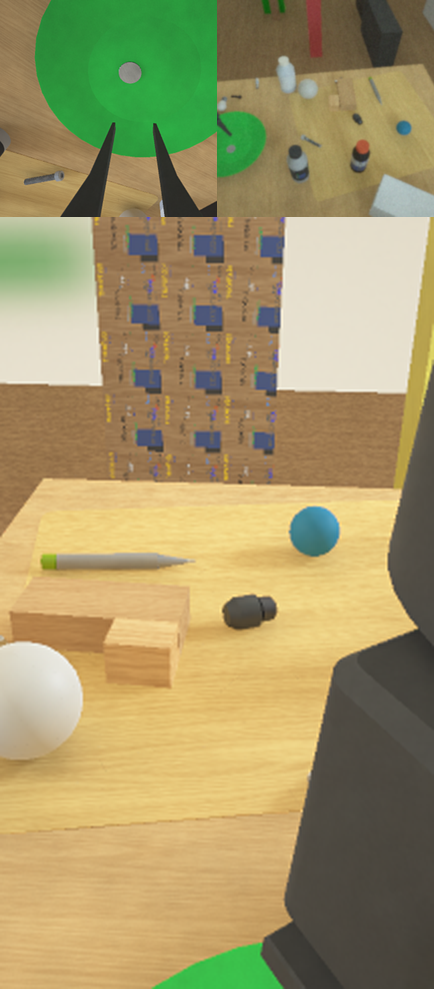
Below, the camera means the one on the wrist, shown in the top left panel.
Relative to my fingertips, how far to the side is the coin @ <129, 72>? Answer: 5 mm left
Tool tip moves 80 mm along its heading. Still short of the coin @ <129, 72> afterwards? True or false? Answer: False
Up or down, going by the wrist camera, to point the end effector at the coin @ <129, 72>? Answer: Up
